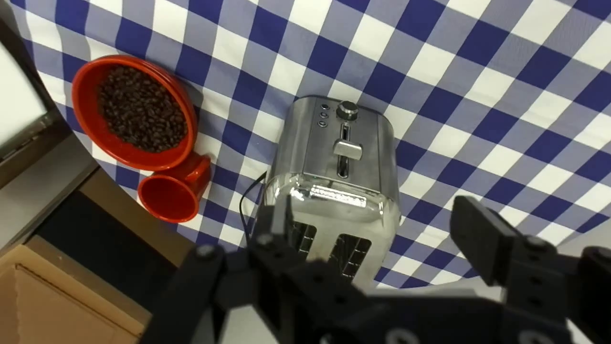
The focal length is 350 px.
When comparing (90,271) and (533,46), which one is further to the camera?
(90,271)

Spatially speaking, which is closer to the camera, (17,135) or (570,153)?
(570,153)

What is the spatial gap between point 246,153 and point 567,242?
529 mm

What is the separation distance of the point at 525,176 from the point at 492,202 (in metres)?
0.06

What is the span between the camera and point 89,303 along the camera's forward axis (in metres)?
0.81

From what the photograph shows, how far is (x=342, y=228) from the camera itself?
0.34 metres

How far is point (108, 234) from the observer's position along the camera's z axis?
872mm

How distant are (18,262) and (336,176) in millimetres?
783

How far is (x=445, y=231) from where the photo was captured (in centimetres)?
57.8

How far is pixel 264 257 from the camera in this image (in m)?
0.11

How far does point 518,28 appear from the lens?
0.39m

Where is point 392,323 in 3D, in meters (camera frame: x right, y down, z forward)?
(0.019, 0.033, 0.076)

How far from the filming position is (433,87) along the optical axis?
439 millimetres

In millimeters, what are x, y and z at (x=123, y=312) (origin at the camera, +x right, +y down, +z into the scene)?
(-423, 324, 814)

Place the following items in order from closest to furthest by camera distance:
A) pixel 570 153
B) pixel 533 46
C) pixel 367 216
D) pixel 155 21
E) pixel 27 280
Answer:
pixel 367 216
pixel 533 46
pixel 155 21
pixel 570 153
pixel 27 280

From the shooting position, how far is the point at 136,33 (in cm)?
44.7

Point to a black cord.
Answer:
(241,214)

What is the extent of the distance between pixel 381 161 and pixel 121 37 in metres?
0.37
